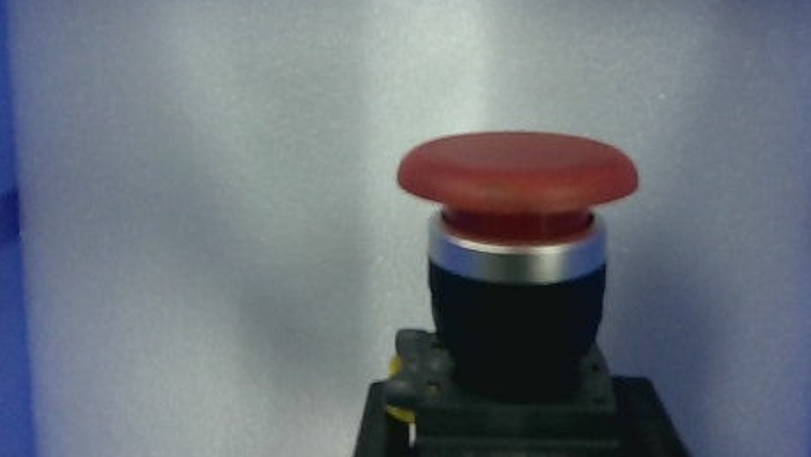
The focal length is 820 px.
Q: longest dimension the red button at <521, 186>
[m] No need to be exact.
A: 0.04
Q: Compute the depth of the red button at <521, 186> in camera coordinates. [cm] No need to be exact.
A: 14
